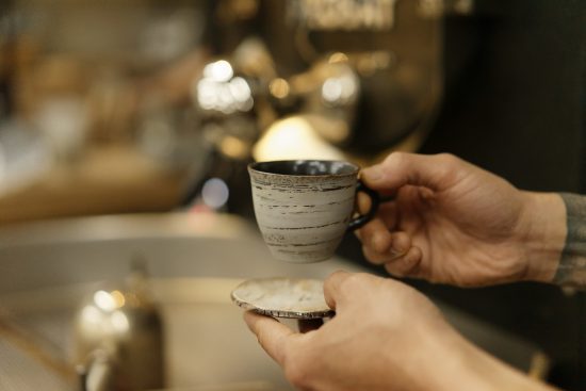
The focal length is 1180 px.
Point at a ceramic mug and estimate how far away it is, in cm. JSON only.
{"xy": [307, 206], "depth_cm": 77.6}
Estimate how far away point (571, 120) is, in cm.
103.0
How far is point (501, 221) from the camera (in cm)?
90.5
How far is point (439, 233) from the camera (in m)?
0.942
